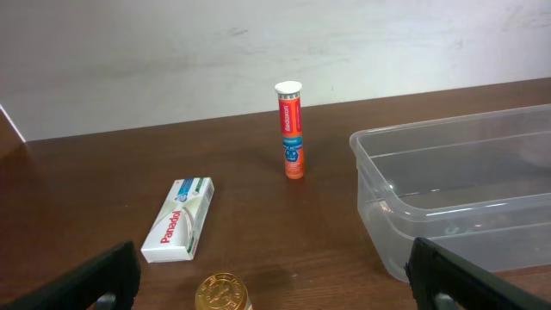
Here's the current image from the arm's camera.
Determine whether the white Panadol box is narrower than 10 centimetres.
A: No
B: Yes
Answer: B
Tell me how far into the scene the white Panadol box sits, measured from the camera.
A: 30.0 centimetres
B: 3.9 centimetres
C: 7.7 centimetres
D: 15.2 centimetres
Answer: A
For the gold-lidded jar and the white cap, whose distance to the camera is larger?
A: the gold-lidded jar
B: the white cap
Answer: B
